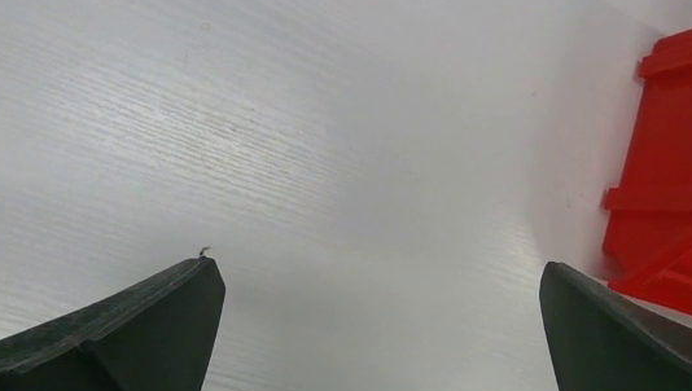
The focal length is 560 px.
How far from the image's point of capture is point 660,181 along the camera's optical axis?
0.31 metres

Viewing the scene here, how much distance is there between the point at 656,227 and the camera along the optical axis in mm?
297

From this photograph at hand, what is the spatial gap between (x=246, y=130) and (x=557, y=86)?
7.35 inches

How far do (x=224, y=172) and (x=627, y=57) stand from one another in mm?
261

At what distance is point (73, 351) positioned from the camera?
8.8 cm

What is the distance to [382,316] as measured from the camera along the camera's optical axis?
296mm

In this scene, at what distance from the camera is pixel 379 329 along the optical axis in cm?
29.5

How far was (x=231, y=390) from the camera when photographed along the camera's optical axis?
0.896 feet

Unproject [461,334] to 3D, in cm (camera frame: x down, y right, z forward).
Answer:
(7.8, 6.5, 30.9)

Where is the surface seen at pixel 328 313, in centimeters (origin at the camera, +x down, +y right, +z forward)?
(6.1, -0.8, 28.8)

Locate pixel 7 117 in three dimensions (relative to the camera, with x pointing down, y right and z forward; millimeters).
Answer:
(-33, -143, 250)

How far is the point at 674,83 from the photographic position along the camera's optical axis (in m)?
0.32

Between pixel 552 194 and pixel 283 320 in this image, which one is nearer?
pixel 283 320

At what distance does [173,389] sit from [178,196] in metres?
0.16

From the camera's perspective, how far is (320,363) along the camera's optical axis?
28.6 cm

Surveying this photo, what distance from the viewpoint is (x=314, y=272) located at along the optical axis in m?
0.29

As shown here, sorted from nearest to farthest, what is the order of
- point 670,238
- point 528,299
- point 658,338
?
point 658,338, point 670,238, point 528,299

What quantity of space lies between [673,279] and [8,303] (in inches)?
12.94

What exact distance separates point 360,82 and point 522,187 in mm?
113

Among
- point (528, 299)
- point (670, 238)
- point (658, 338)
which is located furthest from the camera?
point (528, 299)

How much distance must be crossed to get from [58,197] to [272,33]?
0.12 meters

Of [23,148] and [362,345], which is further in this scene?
[362,345]

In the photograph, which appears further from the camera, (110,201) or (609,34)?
(609,34)
